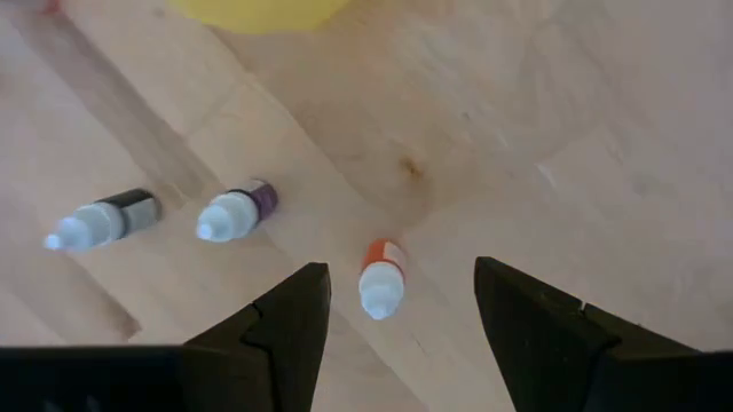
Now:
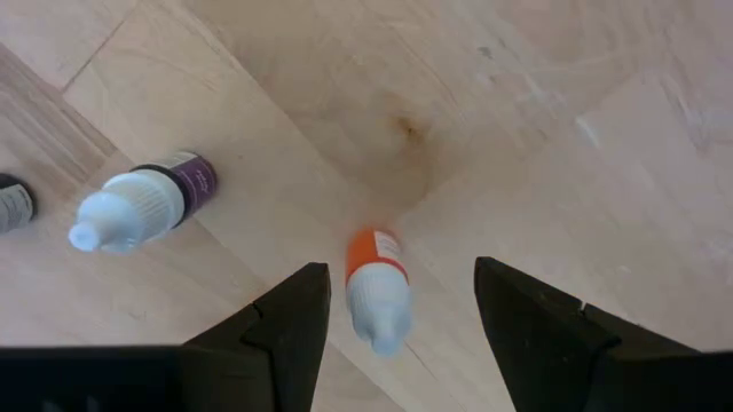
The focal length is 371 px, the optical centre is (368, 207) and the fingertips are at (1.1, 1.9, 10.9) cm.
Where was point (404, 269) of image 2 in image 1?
[402, 270]
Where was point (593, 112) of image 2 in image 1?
[551, 161]
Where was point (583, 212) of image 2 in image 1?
[546, 236]
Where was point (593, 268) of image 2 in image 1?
[558, 281]
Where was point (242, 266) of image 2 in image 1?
[290, 263]
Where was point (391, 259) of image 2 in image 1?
[393, 259]
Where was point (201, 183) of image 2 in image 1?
[268, 202]
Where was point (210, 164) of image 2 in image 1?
[274, 189]
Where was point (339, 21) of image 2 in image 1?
[364, 95]
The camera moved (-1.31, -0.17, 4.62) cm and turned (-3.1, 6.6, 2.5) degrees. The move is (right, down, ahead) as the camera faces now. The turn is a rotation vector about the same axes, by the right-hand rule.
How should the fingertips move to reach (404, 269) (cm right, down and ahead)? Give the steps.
In image 1: (402, 270)
Lens distortion: small
Without the rotation = (402, 270) rotated by (3.1, -6.6, -2.5) degrees = (361, 249)
Disparity in x = 361 − 404 = -43 px
Pixels from centre = 361 − 368 = -7 px
Depth = (focal length × move right − pixels from centre × move ahead) / disparity = (371 × (-1.31) − (-7) × 4.62) / (-43) = (-486.01 − (-32.34)) / (-43) = -453.67 / (-43) = 10.6 cm
Right of the camera = (x − centre x) × depth / focal length = (404 − 368) × 10.6 / 371 = 1.0 cm
Down from the camera = (y − centre y) × depth / focal length = (269 − 207) × 10.6 / 371 = 1.8 cm
Offset = (right, down, depth) − fingertips = (1.0, 1.8, 10.6) − (1.1, 1.9, 10.9) = (-0.1, -0.1, -0.3) cm
Between the fingers? yes
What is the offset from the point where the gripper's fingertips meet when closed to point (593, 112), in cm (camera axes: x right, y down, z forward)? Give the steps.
In image 1: (551, 161)
Lens distortion: small
Without the rotation = (551, 161) rotated by (3.1, -6.6, -2.5) degrees = (499, 136)
Disparity in x = 499 − 593 = -94 px
Pixels from centre = 499 − 368 = 131 px
Depth = (focal length × move right − pixels from centre × move ahead) / disparity = (371 × (-1.31) − 131 × 4.62) / (-94) = (-486.01 − 605.22) / (-94) = -1091.23 / (-94) = 11.6 cm
Right of the camera = (x − centre x) × depth / focal length = (593 − 368) × 11.6 / 371 = 7.0 cm
Down from the camera = (y − centre y) × depth / focal length = (112 − 207) × 11.6 / 371 = -3.0 cm
Offset = (right, down, depth) − fingertips = (7.0, -3.0, 11.6) − (1.1, 1.9, 10.9) = (5.9, -4.9, 0.7) cm
Between the fingers? no
